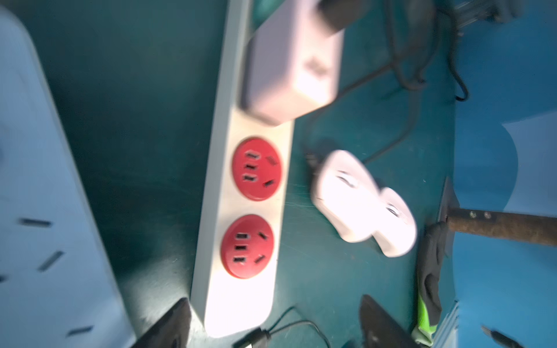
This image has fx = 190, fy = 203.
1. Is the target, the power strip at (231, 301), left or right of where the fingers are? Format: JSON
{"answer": "left"}
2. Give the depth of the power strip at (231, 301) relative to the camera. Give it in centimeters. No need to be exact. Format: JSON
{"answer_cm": 11}
